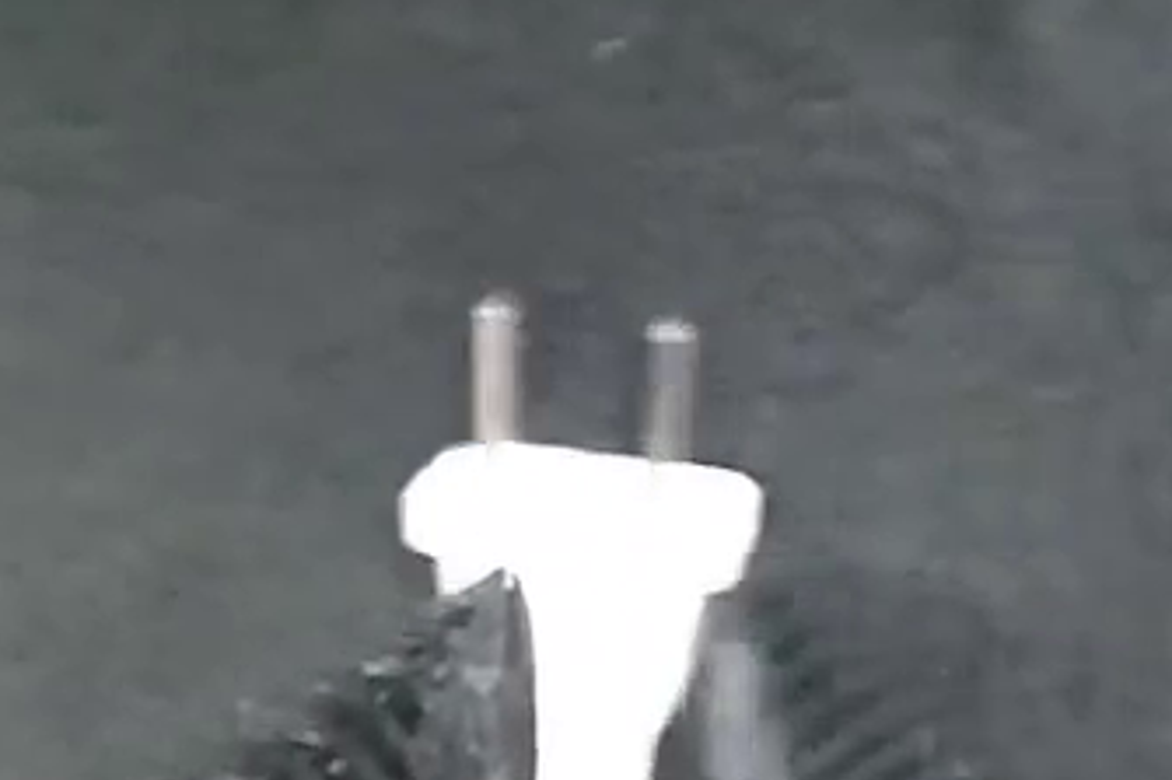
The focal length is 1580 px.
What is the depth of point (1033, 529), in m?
0.128
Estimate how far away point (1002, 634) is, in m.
0.131
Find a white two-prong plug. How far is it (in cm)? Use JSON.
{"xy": [617, 543], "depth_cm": 12.2}
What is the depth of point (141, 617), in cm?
12.9
